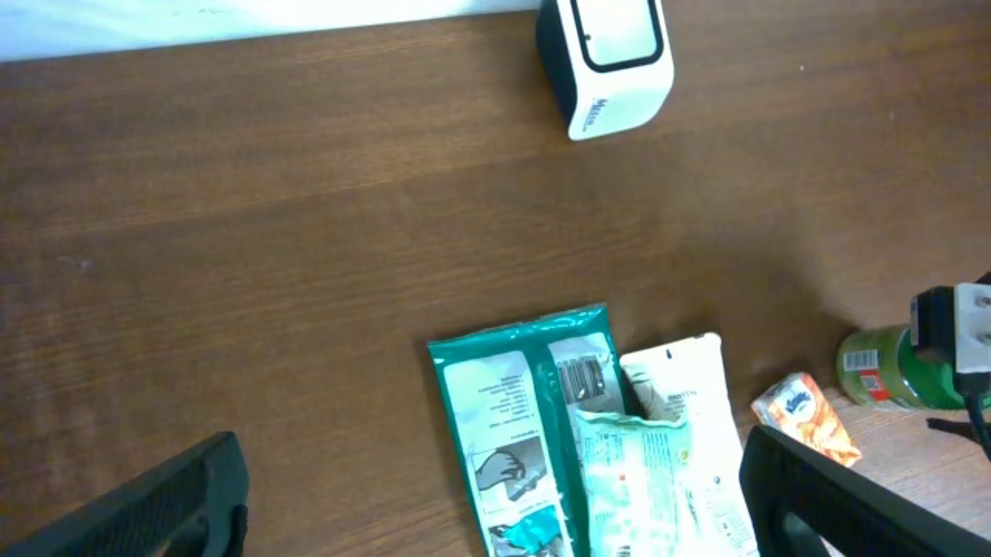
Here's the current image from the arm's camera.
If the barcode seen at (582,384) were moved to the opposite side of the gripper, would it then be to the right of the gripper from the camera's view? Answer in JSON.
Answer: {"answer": "no"}
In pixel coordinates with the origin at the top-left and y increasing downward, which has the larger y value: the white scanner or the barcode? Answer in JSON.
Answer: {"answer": "the barcode"}
